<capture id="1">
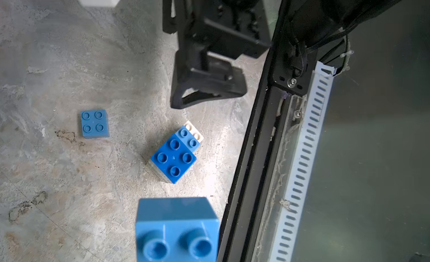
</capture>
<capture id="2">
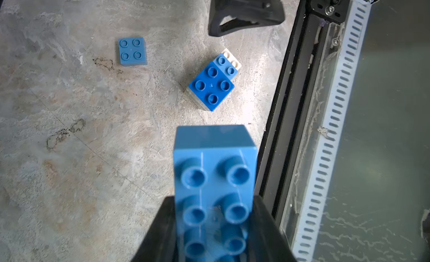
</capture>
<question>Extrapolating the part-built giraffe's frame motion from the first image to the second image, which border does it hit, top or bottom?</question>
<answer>top</answer>
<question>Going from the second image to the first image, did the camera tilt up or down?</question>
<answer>up</answer>
